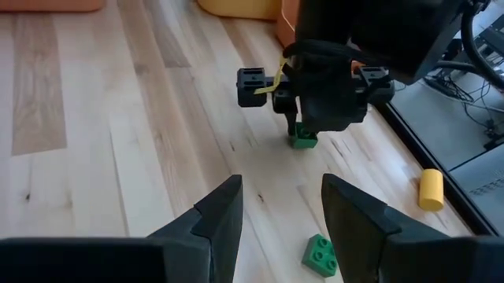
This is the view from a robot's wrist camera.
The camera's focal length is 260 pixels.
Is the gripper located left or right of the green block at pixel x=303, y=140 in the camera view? left
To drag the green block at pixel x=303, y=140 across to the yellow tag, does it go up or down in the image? up
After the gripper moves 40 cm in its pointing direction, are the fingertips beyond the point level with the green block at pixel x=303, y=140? Yes.
